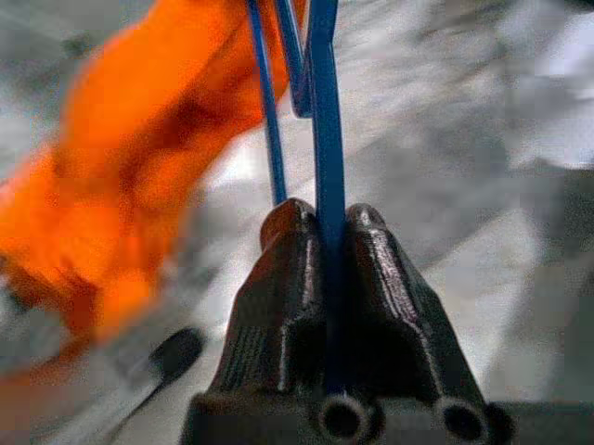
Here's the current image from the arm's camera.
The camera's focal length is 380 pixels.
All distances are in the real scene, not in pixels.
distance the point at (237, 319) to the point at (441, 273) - 779 mm.
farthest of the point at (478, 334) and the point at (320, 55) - The point at (478, 334).
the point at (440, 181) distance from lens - 824 mm.
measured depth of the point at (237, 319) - 64 mm.
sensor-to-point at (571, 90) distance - 882 mm.
